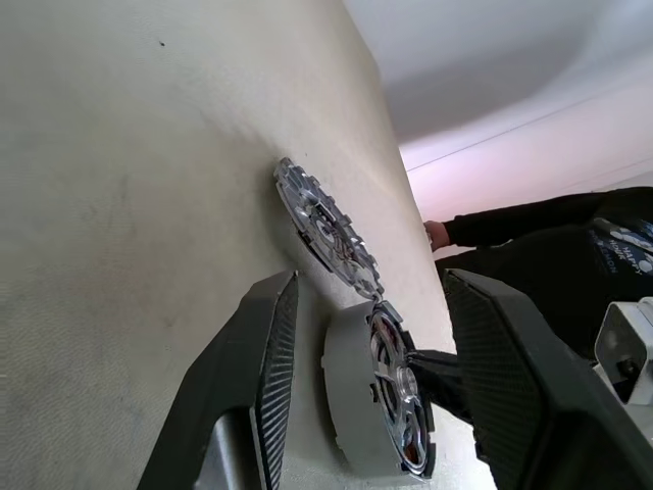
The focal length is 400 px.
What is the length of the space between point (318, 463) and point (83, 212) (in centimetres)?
13.4

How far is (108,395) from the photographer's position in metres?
0.097

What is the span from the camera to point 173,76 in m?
0.170

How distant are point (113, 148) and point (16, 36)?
36 millimetres

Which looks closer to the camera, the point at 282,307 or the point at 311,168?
the point at 282,307

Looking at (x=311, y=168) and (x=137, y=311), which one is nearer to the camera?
(x=137, y=311)

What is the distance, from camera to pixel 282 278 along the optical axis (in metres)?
0.106

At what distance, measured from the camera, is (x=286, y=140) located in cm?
26.5

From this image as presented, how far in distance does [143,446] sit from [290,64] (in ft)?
1.031

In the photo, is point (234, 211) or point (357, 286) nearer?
point (234, 211)

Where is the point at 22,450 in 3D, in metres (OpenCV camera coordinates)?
(-0.059, 0.040, 0.078)

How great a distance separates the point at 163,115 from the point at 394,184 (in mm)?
483

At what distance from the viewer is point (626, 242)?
2.744ft

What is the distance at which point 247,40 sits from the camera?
268mm

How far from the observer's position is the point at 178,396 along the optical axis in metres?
0.065

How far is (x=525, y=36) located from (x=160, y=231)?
1.013 m

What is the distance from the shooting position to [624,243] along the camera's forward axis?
2.742 feet

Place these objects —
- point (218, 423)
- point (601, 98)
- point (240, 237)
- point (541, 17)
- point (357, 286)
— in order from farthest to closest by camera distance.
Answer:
point (601, 98)
point (541, 17)
point (357, 286)
point (240, 237)
point (218, 423)

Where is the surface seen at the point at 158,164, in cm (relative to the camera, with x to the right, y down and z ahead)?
(-5.8, -2.8, 14.2)

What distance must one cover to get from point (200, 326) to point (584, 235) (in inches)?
37.64

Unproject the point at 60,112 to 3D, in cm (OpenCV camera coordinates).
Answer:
(-7.4, -3.8, 11.2)

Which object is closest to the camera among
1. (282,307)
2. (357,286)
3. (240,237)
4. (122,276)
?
(282,307)

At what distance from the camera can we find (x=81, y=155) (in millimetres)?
113
